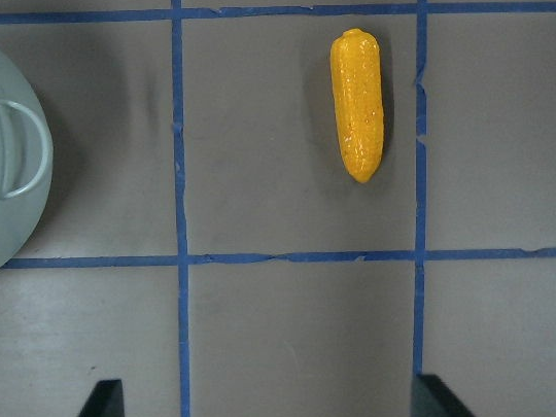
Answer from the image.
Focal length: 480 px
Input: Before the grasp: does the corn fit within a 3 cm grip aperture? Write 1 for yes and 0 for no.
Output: 0
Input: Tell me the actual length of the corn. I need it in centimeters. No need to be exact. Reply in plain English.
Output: The estimated length of the corn is 14 cm.
